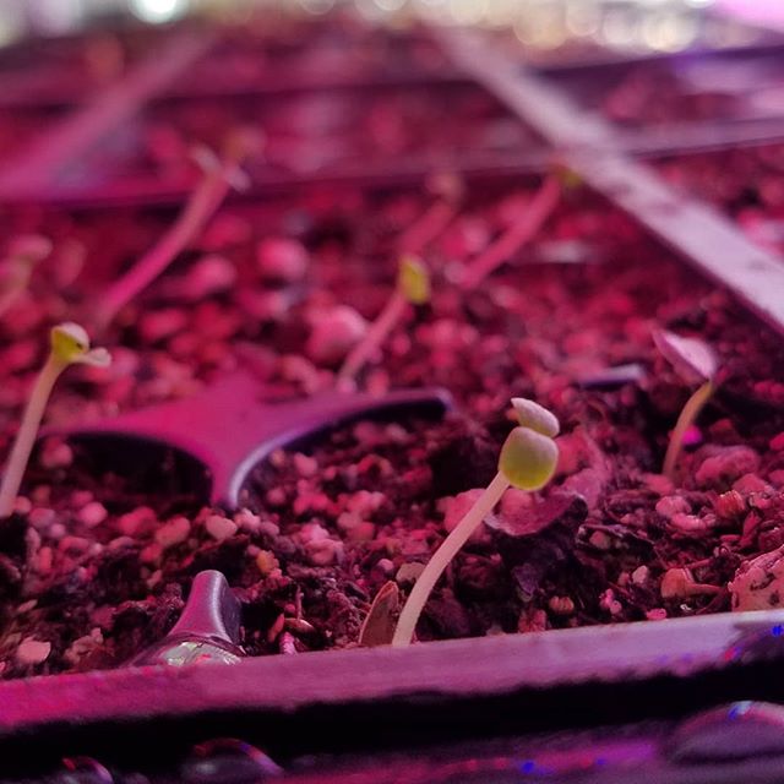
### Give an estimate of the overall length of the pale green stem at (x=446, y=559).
Estimated 1.7 cm.

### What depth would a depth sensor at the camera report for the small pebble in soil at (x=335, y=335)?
Its depth is about 16.7 cm.

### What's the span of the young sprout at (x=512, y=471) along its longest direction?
That's around 2.3 cm.

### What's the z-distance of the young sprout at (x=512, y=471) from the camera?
Around 11.6 cm.

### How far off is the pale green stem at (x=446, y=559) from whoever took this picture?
11.9 cm from the camera.

